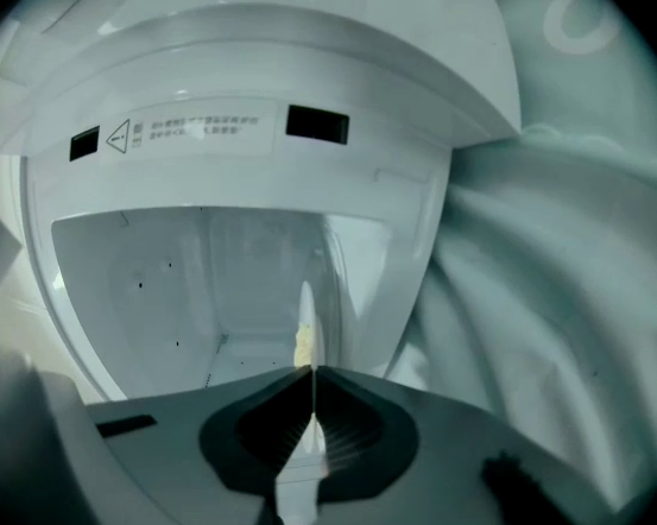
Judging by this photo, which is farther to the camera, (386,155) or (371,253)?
(371,253)

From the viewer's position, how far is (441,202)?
0.276 ft

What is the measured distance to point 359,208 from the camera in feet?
0.25

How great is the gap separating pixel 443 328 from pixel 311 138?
0.12 m

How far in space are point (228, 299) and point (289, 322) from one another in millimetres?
133

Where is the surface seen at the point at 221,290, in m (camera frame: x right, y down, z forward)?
(-0.200, 0.051, 0.301)

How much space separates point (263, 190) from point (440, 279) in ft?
0.34

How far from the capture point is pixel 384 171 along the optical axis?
0.07 m

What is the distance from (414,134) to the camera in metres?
0.07

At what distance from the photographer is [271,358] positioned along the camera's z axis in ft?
1.06

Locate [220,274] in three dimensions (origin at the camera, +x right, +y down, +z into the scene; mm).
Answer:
(-195, 21, 291)

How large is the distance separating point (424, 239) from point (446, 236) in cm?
1.6

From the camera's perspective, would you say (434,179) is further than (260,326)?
No

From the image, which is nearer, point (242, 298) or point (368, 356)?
point (368, 356)

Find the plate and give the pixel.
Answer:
(305,328)

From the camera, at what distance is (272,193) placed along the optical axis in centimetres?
6.5

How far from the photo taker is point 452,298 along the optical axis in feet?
0.29

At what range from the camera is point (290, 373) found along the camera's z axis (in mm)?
90
